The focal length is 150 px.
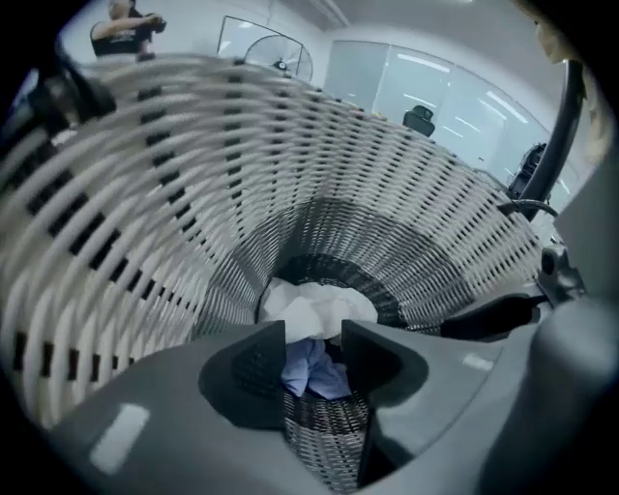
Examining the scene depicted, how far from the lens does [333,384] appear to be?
23.6 centimetres

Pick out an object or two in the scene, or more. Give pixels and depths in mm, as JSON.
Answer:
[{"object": "blue garment", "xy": [312, 367], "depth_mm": 248}]
